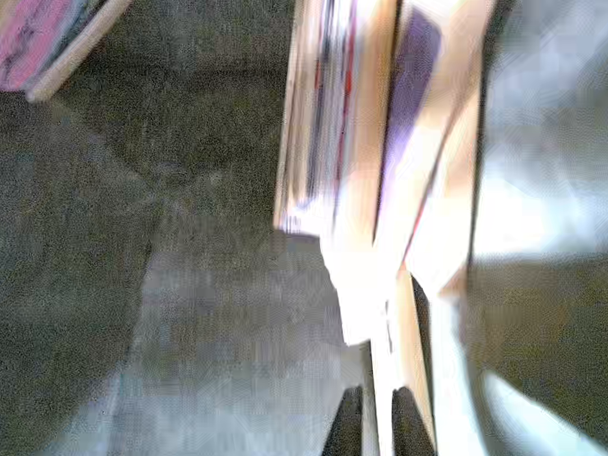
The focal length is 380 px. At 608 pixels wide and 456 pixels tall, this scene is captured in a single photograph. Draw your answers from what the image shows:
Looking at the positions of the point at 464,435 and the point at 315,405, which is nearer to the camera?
the point at 464,435

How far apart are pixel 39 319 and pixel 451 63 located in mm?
168

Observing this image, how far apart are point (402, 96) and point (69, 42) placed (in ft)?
0.515

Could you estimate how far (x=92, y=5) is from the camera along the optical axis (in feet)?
0.547

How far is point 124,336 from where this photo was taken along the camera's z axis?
16.2 centimetres

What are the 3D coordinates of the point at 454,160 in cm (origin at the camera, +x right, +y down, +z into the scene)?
(3.8, -1.6, 9.0)

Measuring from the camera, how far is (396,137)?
0.312 ft

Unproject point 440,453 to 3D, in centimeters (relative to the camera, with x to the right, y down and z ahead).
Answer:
(4.3, 6.5, 11.9)

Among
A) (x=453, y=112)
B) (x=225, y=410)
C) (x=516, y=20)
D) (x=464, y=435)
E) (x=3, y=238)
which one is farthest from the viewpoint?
(x=3, y=238)

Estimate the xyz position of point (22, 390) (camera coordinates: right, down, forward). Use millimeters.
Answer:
(-93, 50, 155)

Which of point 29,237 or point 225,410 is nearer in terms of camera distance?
point 225,410

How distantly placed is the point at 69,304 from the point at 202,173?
71 millimetres

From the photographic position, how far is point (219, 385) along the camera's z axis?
6.11 inches

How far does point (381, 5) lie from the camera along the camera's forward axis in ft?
0.291

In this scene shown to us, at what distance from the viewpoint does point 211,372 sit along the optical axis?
0.157 metres

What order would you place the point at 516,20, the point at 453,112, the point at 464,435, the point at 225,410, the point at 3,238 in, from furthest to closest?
1. the point at 3,238
2. the point at 225,410
3. the point at 464,435
4. the point at 453,112
5. the point at 516,20

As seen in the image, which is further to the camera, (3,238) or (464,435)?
(3,238)

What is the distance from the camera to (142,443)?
0.147m

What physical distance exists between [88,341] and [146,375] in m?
0.025

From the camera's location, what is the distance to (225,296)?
0.559 feet

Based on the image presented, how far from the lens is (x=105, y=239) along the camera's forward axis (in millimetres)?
179

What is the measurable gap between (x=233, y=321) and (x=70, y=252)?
0.071 meters

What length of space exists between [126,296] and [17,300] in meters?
0.037
